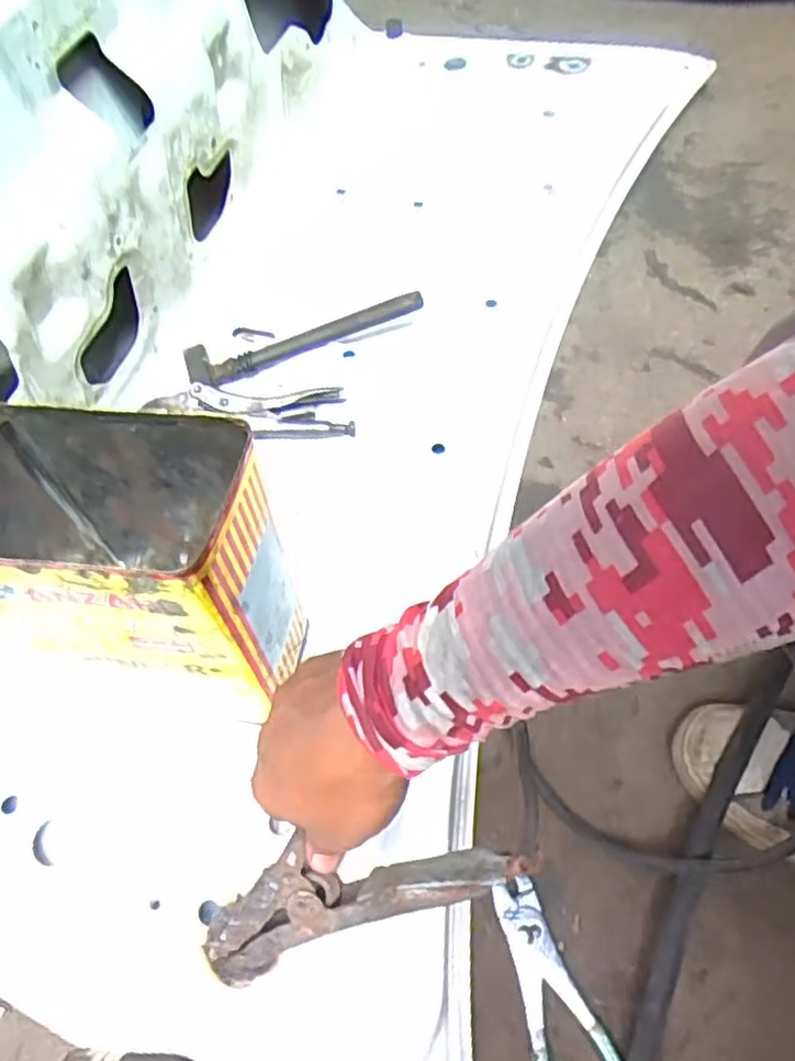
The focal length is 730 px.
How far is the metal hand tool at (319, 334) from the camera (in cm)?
76.5
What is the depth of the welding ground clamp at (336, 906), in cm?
38.8
